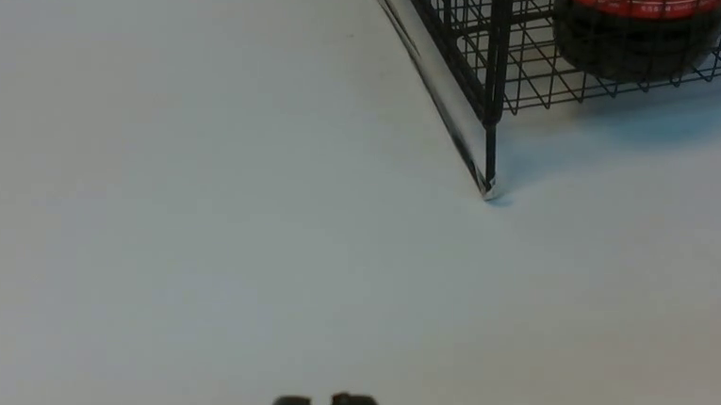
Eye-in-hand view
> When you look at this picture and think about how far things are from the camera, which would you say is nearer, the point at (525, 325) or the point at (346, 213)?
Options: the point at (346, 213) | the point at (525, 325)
the point at (525, 325)
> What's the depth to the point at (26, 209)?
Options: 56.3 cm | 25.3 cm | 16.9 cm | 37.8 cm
37.8 cm
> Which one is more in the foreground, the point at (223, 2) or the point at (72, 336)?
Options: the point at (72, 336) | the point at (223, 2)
the point at (72, 336)
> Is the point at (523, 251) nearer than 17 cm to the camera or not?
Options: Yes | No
No
